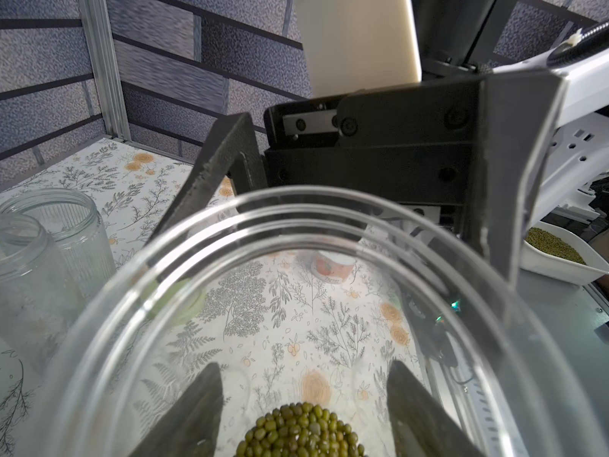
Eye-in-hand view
Input: For my depth test, please say which of the spot at x=407, y=62 and the spot at x=86, y=197 is the farther object. Reply in plain English.
Output: I'd go with the spot at x=86, y=197.
Input: For my depth test, please say which of the spot at x=117, y=403 and the spot at x=376, y=392 is the farther object. Reply in plain English.
Output: I'd go with the spot at x=376, y=392.
Input: For my depth test, please say which of the spot at x=582, y=53 and the spot at x=30, y=387 is the farther object. Reply in plain English.
Output: I'd go with the spot at x=30, y=387.
Input: Length of the straight line joining the spot at x=298, y=385 and the spot at x=582, y=53, in metres? Reply in plain English.
Output: About 0.40 m apart.
